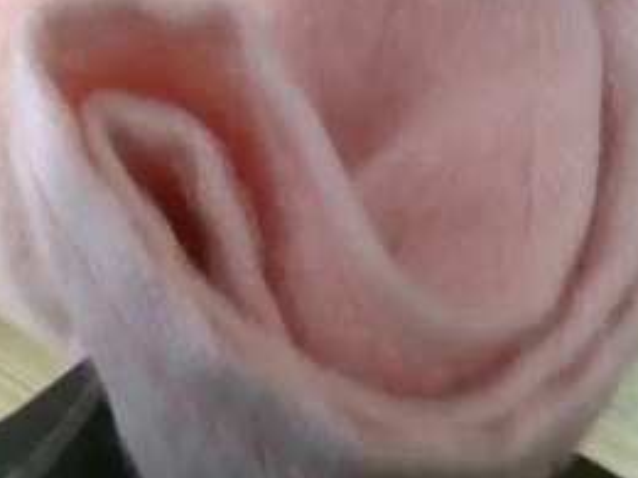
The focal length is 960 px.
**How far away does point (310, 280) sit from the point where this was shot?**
93 millimeters

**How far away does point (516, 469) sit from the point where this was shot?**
90 millimeters

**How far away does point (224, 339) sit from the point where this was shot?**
88 millimeters

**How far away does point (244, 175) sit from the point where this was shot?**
95 millimeters

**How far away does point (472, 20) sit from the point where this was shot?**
112 millimeters

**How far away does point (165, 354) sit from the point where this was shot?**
91 millimeters

